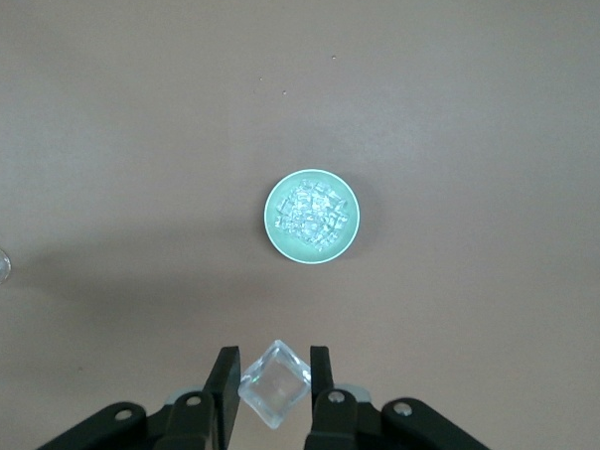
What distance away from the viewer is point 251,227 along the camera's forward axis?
59.8 centimetres

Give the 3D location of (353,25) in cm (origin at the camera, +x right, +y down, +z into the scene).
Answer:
(7.7, -28.9, 55.4)

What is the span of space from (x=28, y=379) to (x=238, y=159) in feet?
1.699

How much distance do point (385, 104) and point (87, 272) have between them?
53.5 cm

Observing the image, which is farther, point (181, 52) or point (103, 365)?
point (103, 365)

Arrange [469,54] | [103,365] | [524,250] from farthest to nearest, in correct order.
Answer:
[103,365] > [524,250] > [469,54]

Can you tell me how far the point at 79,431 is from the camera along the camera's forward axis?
0.100 m

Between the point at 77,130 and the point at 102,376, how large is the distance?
403mm

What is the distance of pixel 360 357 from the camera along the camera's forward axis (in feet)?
2.049

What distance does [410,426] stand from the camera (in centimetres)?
10.0

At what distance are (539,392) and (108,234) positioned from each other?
746 millimetres

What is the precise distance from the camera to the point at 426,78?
0.563m

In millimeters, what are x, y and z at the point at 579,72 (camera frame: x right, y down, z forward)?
(408, -223, 557)

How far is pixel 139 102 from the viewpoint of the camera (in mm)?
575

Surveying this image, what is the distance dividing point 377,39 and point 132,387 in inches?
26.66

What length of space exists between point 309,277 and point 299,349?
122 millimetres

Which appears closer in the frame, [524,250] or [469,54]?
[469,54]

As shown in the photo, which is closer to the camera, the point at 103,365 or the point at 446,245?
the point at 446,245

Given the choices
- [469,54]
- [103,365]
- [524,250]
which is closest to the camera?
[469,54]

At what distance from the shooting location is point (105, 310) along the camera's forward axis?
2.039 ft

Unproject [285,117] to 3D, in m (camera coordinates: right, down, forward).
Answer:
(-0.022, -0.160, 0.575)

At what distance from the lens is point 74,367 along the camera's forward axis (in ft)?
2.088

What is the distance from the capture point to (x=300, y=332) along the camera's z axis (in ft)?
2.036
